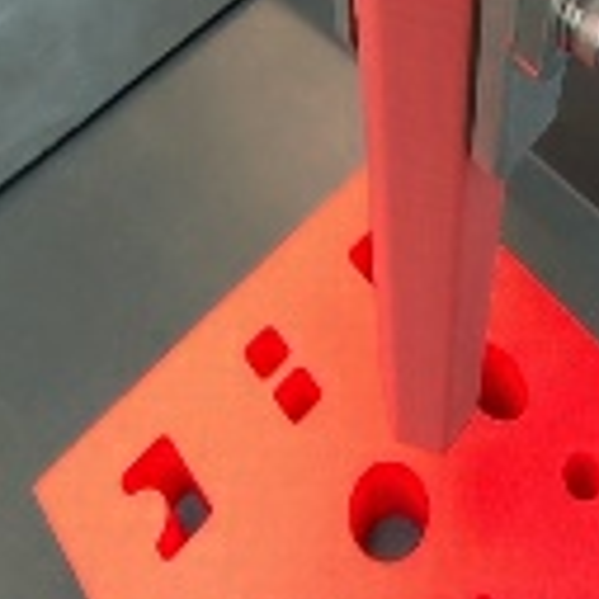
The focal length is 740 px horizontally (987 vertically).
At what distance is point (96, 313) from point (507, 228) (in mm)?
249

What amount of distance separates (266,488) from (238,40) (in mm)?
289

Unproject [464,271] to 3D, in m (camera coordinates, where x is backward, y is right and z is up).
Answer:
(-0.164, 0.037, 0.005)

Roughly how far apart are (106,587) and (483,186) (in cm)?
24.5

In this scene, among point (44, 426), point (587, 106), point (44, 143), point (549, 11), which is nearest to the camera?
point (549, 11)

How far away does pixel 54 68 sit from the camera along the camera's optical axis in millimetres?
515

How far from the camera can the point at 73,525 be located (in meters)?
0.349

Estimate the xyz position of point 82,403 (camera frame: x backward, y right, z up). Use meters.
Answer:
(-0.433, -0.118, -0.042)

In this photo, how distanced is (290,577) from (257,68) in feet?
0.968

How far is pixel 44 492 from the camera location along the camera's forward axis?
1.175 ft

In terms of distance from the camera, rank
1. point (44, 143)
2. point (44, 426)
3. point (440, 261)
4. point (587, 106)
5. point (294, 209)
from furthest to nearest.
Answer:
point (44, 143) > point (294, 209) > point (44, 426) > point (587, 106) > point (440, 261)

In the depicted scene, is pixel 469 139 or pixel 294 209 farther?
pixel 294 209

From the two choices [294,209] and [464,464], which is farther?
[294,209]

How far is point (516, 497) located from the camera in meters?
0.321

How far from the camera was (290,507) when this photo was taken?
1.104ft

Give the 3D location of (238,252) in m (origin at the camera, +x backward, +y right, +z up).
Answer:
(-0.460, -0.036, 0.022)

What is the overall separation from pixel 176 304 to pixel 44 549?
11.9cm

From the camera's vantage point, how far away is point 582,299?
40.9cm

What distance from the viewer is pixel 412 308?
177 millimetres

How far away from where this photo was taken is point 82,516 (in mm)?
350

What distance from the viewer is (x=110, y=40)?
0.526 meters

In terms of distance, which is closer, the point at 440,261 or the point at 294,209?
the point at 440,261
